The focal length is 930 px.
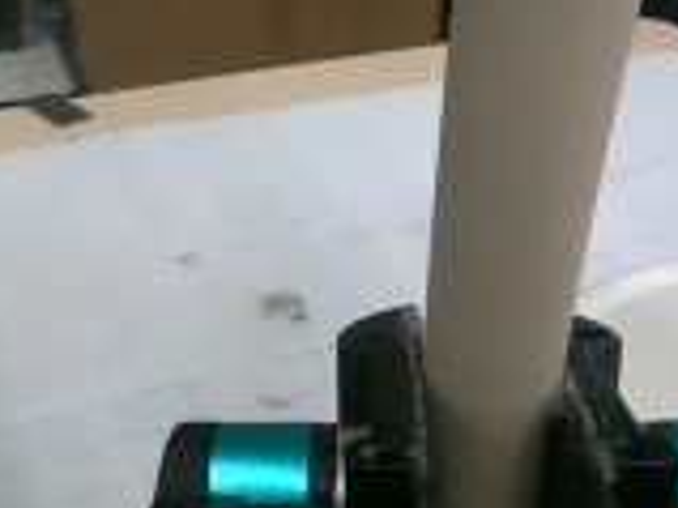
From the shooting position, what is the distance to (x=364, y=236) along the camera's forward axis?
407 millimetres

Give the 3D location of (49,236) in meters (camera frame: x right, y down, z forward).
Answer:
(-0.124, -0.006, 0.406)

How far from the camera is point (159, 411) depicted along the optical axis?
12.19 inches

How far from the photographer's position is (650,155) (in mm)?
479

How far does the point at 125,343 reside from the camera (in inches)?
13.45

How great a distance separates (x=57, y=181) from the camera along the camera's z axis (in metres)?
0.449

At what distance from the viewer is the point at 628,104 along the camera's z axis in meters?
0.536

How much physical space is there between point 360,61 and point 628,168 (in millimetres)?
195

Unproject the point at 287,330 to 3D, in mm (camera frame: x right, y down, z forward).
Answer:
(-19, 29, 348)

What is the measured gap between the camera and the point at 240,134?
1.628 ft

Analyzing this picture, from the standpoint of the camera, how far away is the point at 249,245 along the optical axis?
40.2cm

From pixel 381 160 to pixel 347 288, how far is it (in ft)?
0.385

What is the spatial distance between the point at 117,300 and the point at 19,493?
104mm

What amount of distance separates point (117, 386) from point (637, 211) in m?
0.250

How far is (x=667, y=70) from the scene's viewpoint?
0.586 m

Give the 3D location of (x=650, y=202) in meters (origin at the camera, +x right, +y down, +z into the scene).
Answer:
(0.148, -0.024, 0.438)

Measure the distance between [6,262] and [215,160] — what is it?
12.2cm
